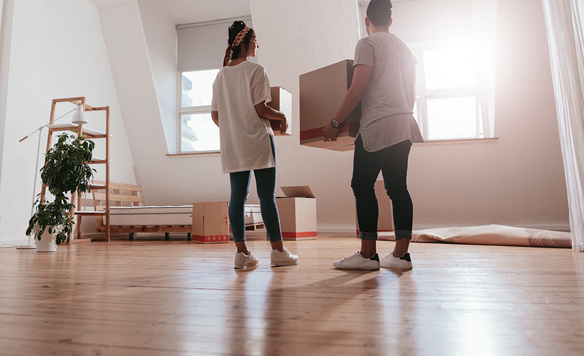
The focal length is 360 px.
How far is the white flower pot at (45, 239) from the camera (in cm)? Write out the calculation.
Edges: (46, 225), (46, 251)
Actual size ≈ 18.2 cm
Apparent size = 251 - 225 = 26 px
Distance = focal length × actual size / apparent size = 360 × 18.2 / 26 = 252.0 cm
